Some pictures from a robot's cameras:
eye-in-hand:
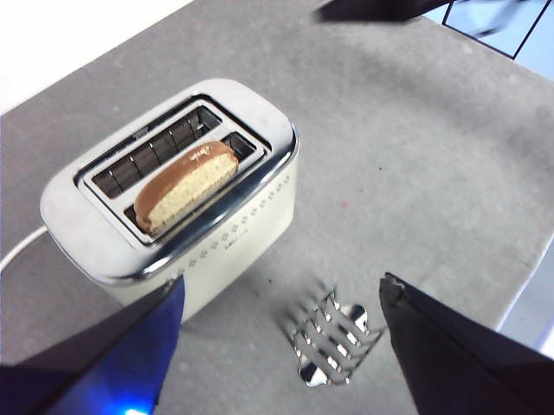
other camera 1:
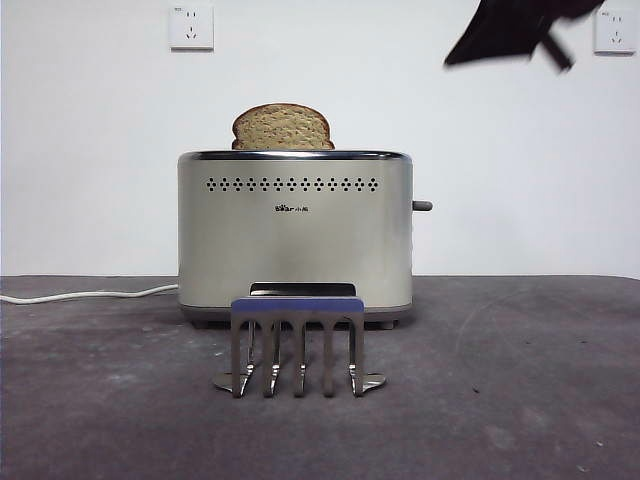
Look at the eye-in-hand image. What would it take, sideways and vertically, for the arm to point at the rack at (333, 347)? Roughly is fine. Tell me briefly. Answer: About 6 cm right and 26 cm down.
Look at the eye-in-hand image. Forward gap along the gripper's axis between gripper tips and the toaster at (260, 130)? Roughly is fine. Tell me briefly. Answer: About 31 cm.
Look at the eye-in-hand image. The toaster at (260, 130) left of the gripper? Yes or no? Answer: yes
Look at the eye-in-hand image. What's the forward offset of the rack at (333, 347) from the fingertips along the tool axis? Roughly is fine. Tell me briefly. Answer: Around 28 cm to go.
